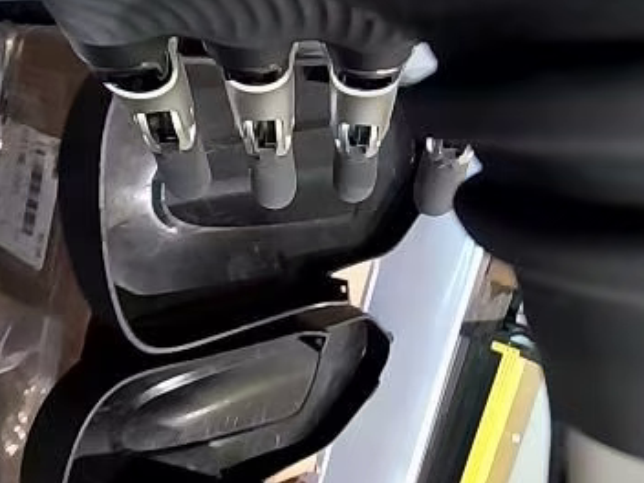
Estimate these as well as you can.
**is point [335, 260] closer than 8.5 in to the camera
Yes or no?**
no

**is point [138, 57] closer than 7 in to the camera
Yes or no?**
yes

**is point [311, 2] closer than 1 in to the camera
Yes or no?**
no

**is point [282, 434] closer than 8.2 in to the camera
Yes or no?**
no

